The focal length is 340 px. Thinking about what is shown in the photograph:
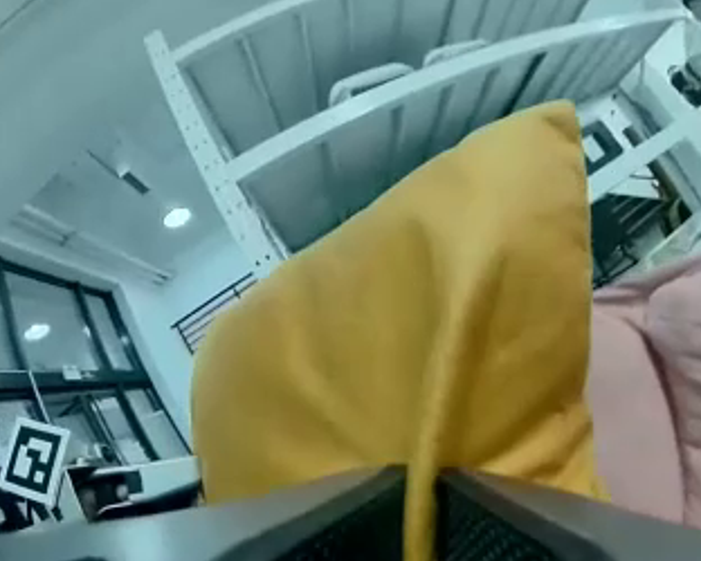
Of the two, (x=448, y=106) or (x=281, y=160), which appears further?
(x=448, y=106)

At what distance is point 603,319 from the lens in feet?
1.288

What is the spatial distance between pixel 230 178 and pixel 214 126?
0.537 meters

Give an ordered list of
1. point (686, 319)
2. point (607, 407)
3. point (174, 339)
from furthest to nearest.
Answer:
point (174, 339), point (607, 407), point (686, 319)

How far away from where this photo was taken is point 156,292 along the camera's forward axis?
654.9 centimetres

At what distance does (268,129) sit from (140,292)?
20.642 feet

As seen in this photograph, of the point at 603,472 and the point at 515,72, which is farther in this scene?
the point at 515,72

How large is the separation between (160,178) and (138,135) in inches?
37.58

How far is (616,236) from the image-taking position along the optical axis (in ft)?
4.217

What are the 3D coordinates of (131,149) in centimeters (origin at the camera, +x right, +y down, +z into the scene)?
(-291.0, -171.6, 414.8)

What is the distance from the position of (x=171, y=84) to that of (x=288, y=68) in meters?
0.409

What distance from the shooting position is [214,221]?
6575mm

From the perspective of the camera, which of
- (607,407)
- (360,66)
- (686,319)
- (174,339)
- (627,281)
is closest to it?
(686,319)

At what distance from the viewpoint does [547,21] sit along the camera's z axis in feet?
4.249

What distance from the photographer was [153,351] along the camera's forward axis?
581.8cm

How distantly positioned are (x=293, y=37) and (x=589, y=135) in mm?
948

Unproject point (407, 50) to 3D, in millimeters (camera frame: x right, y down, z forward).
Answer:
(186, -893, 1175)

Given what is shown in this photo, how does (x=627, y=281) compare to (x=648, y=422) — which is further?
(x=627, y=281)

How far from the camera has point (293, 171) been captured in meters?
0.787

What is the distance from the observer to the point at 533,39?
737 mm

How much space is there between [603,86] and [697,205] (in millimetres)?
838

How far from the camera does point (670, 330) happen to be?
290 mm

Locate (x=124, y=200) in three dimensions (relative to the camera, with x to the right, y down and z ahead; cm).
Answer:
(-342.8, -121.2, 484.6)
